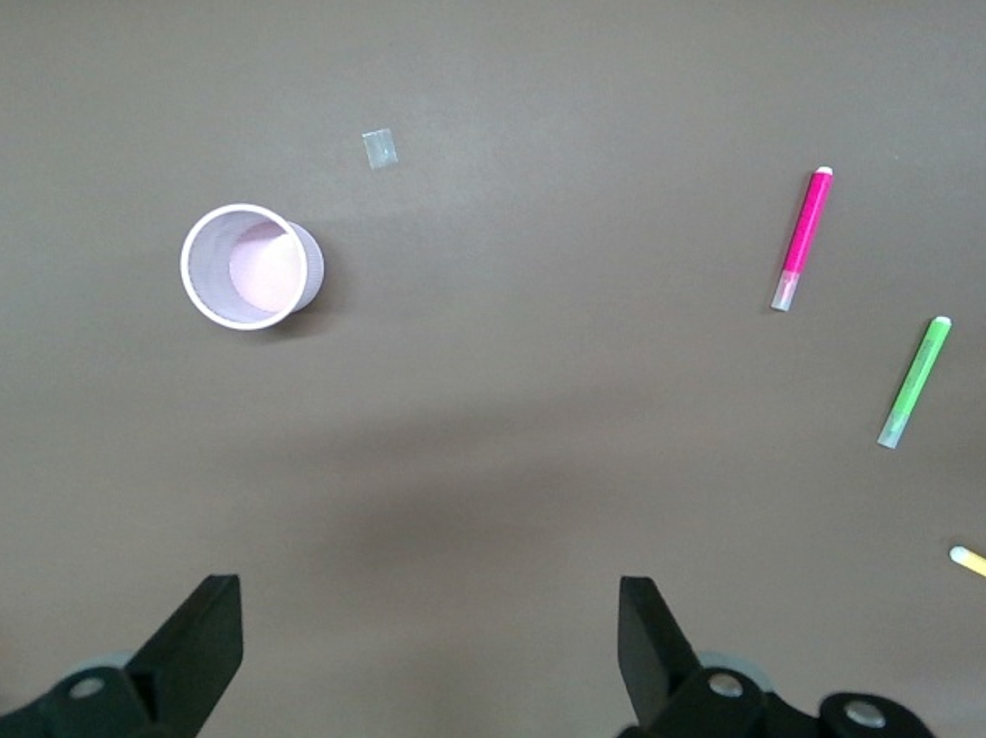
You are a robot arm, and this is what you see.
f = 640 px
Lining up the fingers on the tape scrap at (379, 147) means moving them 7 cm to the left and 20 cm up.
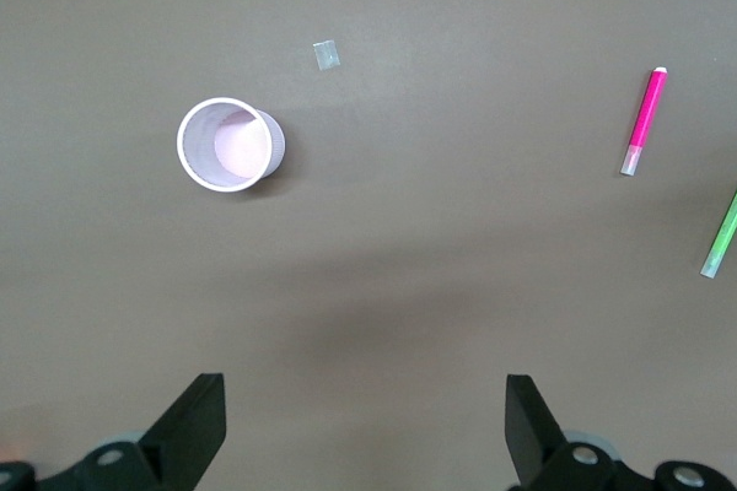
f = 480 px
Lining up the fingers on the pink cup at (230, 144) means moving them 18 cm to the left and 10 cm up.
